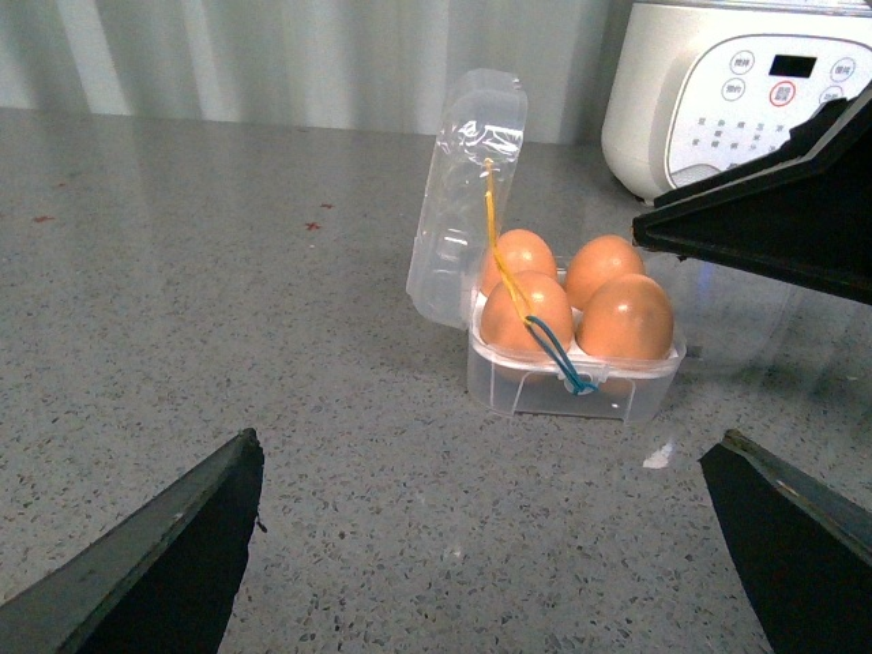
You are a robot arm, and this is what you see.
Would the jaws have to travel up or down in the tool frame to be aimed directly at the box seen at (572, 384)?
down

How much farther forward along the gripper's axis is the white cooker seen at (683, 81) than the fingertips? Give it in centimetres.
39.5

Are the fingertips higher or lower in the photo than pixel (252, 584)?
higher

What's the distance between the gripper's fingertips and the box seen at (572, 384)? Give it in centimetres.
13.9

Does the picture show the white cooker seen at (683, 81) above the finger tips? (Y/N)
Y

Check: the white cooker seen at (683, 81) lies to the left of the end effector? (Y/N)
N

